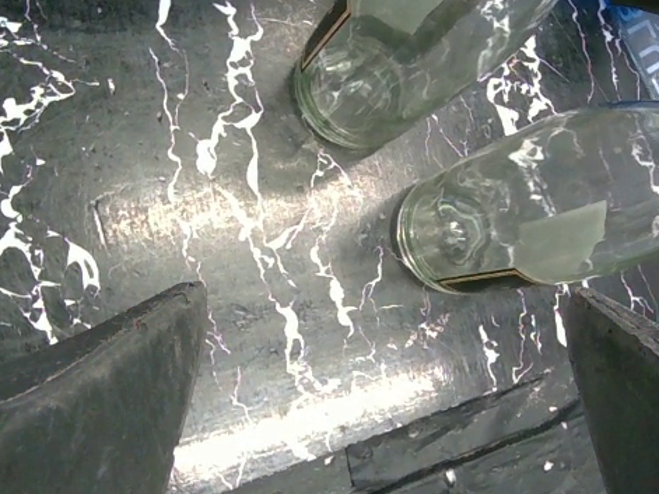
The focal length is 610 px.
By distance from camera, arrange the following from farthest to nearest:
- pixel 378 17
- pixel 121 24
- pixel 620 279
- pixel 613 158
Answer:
pixel 620 279 > pixel 121 24 > pixel 378 17 > pixel 613 158

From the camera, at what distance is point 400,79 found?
0.943 feet

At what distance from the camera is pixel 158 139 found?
0.351 metres

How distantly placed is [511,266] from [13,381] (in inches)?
9.65

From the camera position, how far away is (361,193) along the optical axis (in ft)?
1.270

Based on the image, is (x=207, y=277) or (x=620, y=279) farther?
(x=620, y=279)

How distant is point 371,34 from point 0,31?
7.86 inches

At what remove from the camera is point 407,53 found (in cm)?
27.3

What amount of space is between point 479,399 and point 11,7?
359mm

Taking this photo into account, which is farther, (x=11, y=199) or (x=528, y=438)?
(x=528, y=438)

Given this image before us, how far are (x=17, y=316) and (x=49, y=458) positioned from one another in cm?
26.1

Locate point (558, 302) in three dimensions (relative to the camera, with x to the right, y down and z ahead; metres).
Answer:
(0.168, 0.041, 0.427)

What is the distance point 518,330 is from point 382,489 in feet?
0.456

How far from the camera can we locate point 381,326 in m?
0.380

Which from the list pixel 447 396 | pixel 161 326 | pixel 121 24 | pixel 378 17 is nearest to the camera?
pixel 161 326

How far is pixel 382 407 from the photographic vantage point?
14.70 inches

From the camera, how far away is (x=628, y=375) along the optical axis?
0.109 m

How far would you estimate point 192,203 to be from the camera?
35.2 cm

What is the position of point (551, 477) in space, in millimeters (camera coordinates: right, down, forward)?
(154, 159, 407)

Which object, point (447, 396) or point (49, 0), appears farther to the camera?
point (447, 396)

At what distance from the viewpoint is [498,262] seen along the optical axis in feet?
0.977

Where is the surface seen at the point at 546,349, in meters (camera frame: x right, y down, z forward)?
(0.155, 0.073, 0.419)

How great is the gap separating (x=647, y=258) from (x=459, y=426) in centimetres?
19.4
